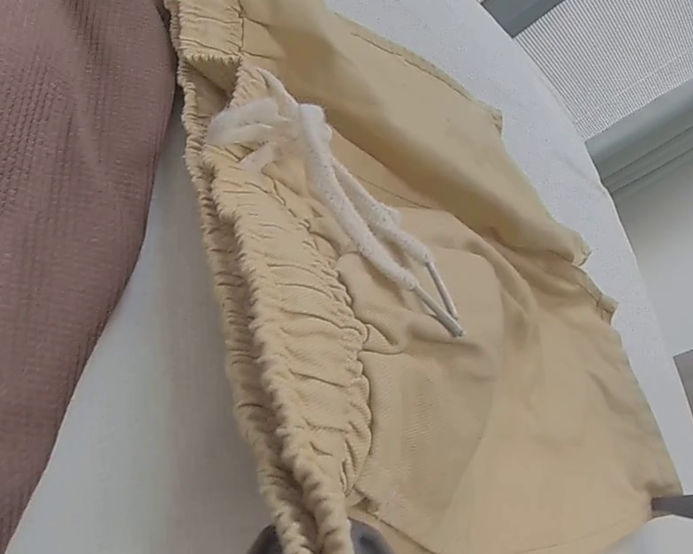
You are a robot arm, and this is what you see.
**So how far away from us is the spot at (496, 1) in this picture? (Unit: centimeters)**
approx. 132.5 centimetres

**Length of the straight line joining the spot at (496, 1) and the spot at (682, 231)? (Unit: centimeters)**
approx. 123.6 centimetres

**At what distance from the camera does the spot at (364, 0) appear? (Unit: centimeters)**
approx. 42.6 centimetres

**Can you see whether the spot at (8, 235) or the spot at (659, 147) is farther from the camera?**
the spot at (659, 147)

